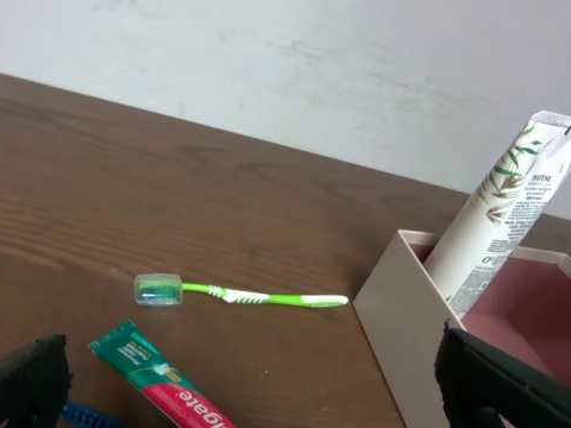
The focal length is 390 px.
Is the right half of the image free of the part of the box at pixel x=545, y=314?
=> no
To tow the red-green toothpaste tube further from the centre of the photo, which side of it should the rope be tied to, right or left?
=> left
